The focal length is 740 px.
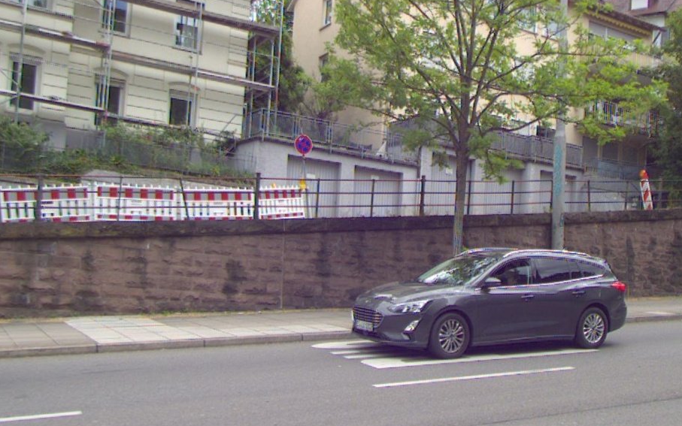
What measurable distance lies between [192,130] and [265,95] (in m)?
4.03

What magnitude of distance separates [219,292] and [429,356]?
22.4 feet

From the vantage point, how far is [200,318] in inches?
492

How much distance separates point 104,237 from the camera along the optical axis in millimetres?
14548

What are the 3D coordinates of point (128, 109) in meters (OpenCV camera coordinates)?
(-7.41, -3.47, 26.44)

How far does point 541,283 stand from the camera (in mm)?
11050

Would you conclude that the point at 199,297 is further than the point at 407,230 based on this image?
No

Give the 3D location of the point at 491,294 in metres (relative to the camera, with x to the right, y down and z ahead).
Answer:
(2.19, 1.15, 10.65)

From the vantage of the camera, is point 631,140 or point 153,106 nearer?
point 153,106

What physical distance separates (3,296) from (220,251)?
420cm

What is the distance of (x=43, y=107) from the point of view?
79.8ft

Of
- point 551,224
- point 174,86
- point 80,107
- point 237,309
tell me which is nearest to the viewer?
point 237,309

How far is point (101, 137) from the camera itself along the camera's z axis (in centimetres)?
2586

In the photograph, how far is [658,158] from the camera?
39189mm

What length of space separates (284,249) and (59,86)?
485 inches

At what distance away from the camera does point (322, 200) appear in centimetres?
2728

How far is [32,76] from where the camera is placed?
2447 centimetres

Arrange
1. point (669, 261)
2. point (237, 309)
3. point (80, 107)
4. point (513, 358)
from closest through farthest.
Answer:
point (513, 358) → point (237, 309) → point (669, 261) → point (80, 107)

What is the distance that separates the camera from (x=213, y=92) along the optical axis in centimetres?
2795

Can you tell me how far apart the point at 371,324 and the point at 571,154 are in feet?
80.2

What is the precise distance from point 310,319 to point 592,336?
4.62m

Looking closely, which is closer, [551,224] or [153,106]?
[551,224]

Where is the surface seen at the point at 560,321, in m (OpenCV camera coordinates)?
(3.35, 1.60, 11.09)
